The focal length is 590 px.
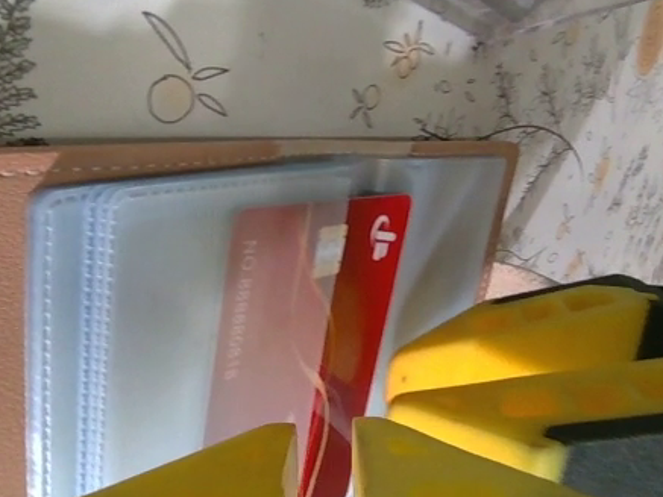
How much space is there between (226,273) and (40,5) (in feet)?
0.161

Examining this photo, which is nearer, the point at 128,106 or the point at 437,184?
the point at 128,106

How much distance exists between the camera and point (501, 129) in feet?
0.608

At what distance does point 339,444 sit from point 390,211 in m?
0.060

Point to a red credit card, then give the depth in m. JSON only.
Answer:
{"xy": [363, 308], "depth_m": 0.137}

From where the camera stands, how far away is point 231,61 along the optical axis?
100 mm

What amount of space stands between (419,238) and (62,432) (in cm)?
9.6

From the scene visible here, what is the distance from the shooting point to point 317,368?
13.0cm

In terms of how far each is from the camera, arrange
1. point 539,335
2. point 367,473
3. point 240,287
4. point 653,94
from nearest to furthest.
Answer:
point 367,473 → point 240,287 → point 539,335 → point 653,94

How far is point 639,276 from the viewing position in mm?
416

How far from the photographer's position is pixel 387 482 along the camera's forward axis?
7.1 cm

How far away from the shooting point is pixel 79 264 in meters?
0.083

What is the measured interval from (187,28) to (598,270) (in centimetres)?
29.7

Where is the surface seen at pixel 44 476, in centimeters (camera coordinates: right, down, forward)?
(-4.4, 3.5, 8.9)

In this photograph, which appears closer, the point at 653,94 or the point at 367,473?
the point at 367,473

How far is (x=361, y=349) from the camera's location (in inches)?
5.57

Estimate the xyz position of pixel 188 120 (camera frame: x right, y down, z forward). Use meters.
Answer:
(-0.024, -0.022, 0.098)

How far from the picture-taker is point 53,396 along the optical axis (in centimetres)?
8.6
